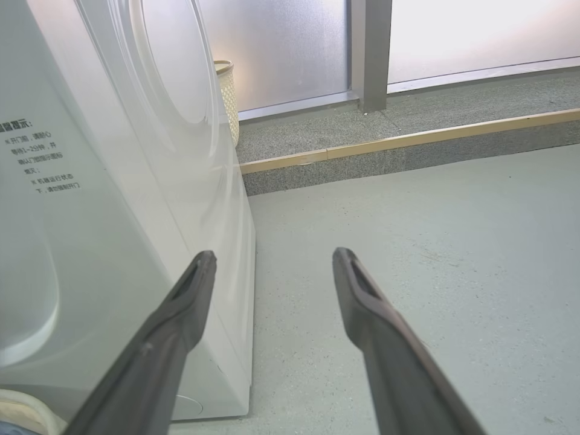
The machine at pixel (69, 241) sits 8 in from the camera.
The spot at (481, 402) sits 18 in from the camera.
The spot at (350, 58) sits 42 in from the camera.
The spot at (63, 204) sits 8 in from the camera.
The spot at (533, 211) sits 31 in from the camera.
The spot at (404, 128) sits 38 in from the camera.
